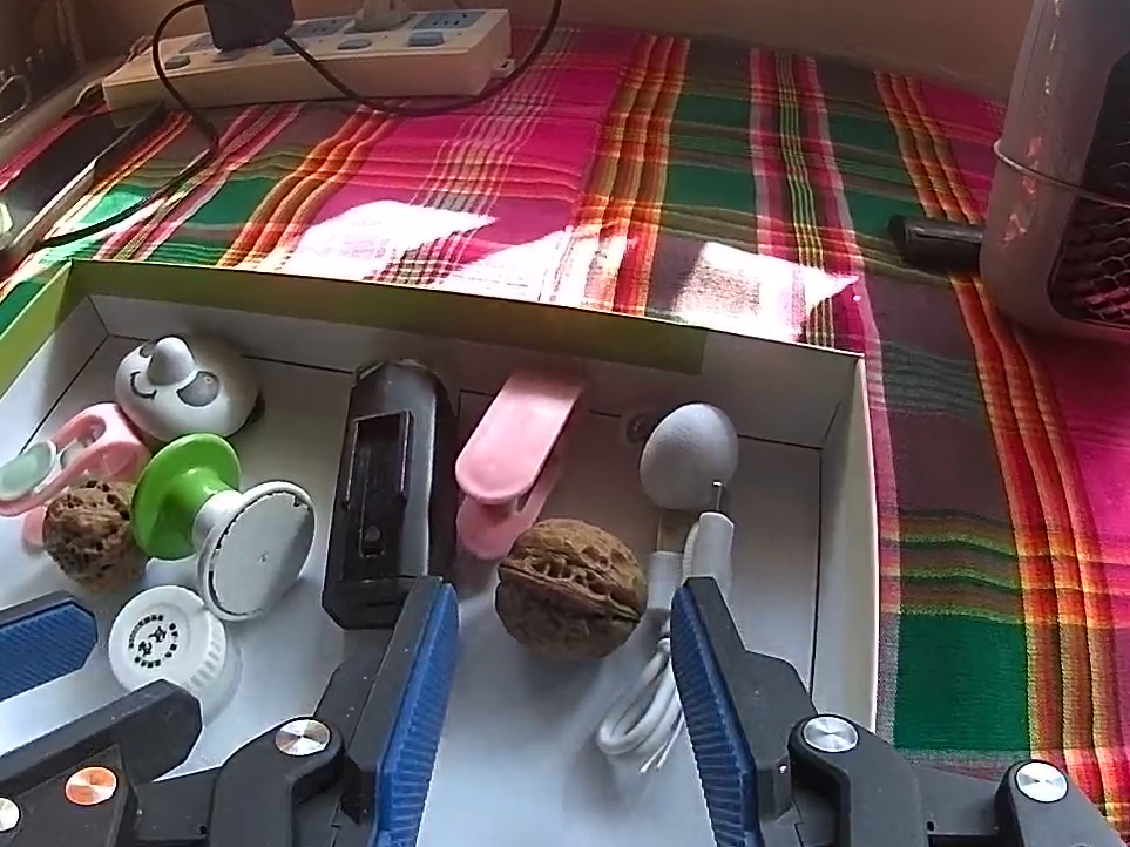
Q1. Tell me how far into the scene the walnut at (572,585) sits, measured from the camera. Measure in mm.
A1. around 134 mm

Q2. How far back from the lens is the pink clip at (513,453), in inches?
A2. around 6.1 in

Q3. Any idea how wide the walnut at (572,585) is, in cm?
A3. around 2.8 cm

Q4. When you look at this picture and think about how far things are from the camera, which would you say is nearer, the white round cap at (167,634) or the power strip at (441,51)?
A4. the white round cap

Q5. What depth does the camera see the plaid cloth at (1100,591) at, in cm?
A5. around 14.9 cm

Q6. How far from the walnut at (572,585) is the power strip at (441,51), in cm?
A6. around 28.8 cm

